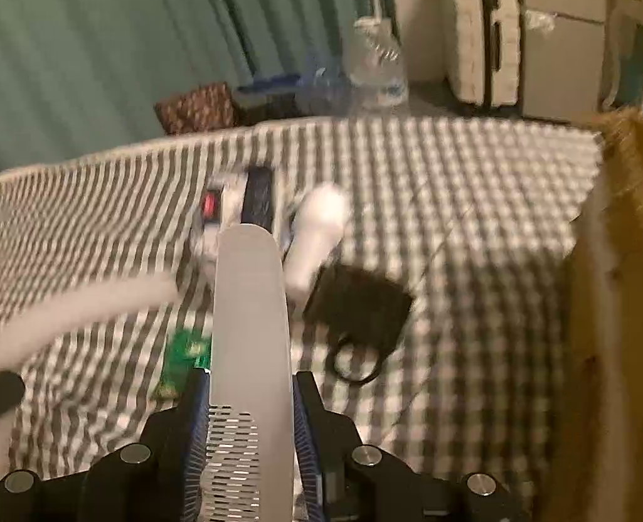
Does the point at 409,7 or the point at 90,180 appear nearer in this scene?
the point at 90,180

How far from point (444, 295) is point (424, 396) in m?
0.082

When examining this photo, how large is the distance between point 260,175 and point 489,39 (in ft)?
4.595

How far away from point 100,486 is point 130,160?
0.510 metres

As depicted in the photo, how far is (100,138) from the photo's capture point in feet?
3.525

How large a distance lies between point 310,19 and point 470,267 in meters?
1.865

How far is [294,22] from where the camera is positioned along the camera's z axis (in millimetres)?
1712

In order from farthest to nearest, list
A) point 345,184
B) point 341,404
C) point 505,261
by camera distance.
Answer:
point 345,184 → point 505,261 → point 341,404

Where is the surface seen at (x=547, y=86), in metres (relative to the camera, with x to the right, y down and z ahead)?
(0.984, -0.721, 1.305)

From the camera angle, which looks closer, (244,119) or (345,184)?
(345,184)

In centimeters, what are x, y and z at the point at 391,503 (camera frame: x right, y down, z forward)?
(1.6, 4.6, 6.3)

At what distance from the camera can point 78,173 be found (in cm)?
49.4

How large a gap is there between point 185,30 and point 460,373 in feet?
6.012

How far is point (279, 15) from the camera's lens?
169.0cm

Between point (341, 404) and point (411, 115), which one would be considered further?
point (411, 115)

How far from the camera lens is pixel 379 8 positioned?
157.7cm

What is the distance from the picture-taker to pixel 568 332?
0.241 meters

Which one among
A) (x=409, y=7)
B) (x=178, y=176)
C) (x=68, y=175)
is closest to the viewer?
(x=178, y=176)

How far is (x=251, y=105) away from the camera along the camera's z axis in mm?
1709

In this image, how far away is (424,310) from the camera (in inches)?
11.14

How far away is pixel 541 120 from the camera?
1.440 metres

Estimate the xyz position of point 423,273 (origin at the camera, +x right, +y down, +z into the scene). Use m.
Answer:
(0.082, 0.009, 0.303)

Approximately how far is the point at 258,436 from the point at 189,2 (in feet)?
6.464
